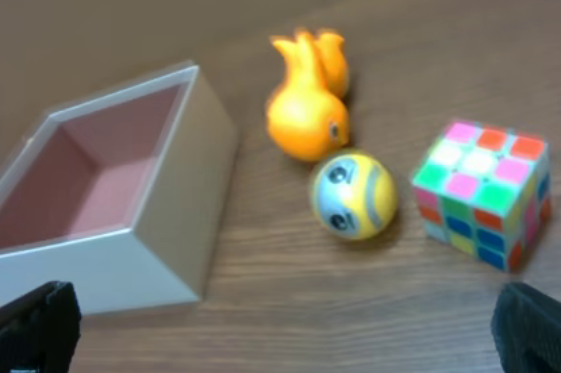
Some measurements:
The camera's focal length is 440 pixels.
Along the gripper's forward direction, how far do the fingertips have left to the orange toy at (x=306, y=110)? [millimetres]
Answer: 265 millimetres.
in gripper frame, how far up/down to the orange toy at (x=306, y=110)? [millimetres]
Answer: Down: 50 millimetres.
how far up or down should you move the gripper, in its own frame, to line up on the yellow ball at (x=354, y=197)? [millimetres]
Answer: Down: 73 millimetres.
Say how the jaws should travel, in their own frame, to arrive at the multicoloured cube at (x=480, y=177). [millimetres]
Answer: Right: 110 millimetres, down: 45 millimetres, forward: 142 millimetres.
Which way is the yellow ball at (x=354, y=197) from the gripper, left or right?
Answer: Right.
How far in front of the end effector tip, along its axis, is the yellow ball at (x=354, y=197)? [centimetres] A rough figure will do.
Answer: 17 centimetres.
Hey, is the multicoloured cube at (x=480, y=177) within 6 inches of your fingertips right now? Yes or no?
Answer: No.
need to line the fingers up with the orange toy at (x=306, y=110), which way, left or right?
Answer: Right.
